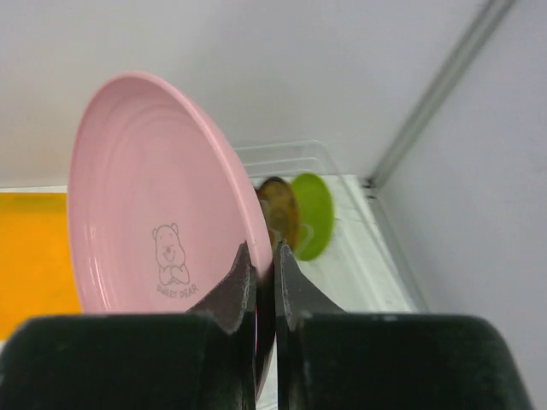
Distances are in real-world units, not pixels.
Query: How far is the spot at pixel [432, 280] located from the spot at pixel [510, 28]?
Result: 42.2 cm.
Query: Say the depth of the pink plate near [153, 223].
Result: 20.9 cm.
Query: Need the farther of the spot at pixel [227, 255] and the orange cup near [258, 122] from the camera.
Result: Not visible.
